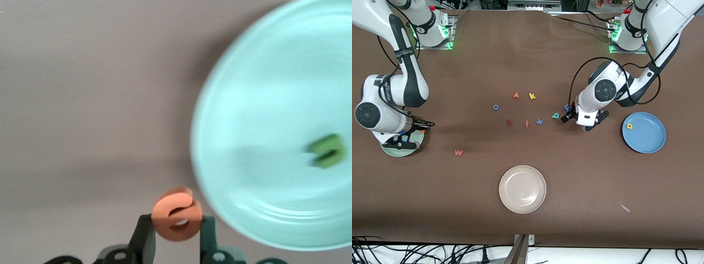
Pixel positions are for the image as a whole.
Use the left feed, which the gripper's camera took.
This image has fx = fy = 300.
**From where this photo was taken, how far away is point x=299, y=245?**
around 9.5 inches

**Estimate the camera's range to point x=15, y=38.**
around 8.2 inches

**Give me the range from the camera to point x=131, y=252.**
around 4.9 inches

